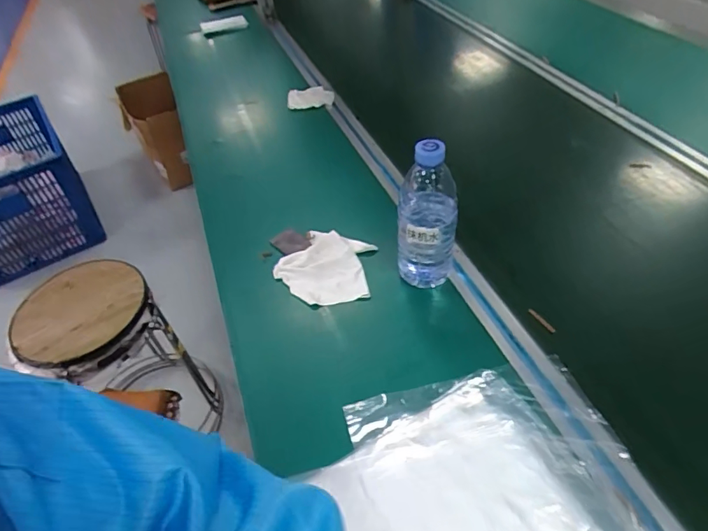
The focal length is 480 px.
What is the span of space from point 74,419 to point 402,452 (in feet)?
0.987

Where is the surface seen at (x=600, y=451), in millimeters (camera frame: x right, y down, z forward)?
(235, 178, 475)

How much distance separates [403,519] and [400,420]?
0.323 ft

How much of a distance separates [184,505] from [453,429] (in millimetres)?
278

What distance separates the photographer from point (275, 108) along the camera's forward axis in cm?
106.4

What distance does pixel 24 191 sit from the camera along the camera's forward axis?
62.06 inches

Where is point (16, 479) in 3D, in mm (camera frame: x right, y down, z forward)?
(-189, 120, 260)

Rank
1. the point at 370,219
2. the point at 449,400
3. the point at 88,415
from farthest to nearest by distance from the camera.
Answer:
the point at 370,219 → the point at 449,400 → the point at 88,415

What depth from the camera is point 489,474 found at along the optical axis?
460 millimetres

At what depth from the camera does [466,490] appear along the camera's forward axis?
0.452m

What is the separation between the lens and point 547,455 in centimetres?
47.5

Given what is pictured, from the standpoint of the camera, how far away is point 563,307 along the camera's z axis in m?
0.986

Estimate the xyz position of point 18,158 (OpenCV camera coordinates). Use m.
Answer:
(-1.398, -0.446, 1.933)

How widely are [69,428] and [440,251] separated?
447 mm

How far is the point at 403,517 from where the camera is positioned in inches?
17.23

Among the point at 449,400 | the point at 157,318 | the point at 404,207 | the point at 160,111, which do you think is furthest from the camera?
the point at 160,111

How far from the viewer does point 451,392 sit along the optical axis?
20.61 inches

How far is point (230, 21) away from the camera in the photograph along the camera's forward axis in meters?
1.240

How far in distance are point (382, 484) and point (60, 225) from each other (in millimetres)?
1721

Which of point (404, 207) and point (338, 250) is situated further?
point (338, 250)

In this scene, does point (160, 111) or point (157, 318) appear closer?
point (157, 318)

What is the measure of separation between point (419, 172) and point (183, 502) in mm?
399

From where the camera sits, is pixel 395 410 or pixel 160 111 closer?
pixel 395 410
